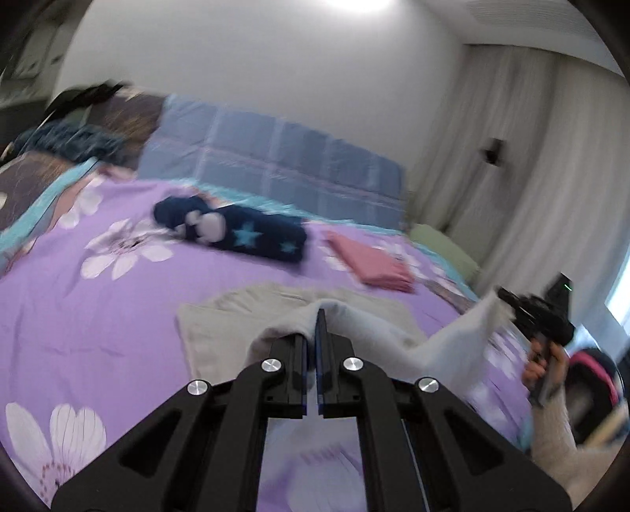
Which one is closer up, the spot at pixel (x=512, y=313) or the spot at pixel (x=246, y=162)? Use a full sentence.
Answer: Of the spot at pixel (x=512, y=313) and the spot at pixel (x=246, y=162), the one in front from the camera's view is the spot at pixel (x=512, y=313).
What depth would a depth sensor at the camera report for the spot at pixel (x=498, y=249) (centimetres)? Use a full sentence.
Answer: The spot at pixel (x=498, y=249) appears at a camera distance of 111.6 cm.
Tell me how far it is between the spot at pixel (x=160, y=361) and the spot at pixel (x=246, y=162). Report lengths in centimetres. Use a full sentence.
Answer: A string stretched from the spot at pixel (x=160, y=361) to the spot at pixel (x=246, y=162) would measure 95.8 cm.
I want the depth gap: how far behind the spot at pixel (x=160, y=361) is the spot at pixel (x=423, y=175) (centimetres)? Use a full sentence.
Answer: The front-to-back separation from the spot at pixel (x=160, y=361) back to the spot at pixel (x=423, y=175) is 145.3 cm.
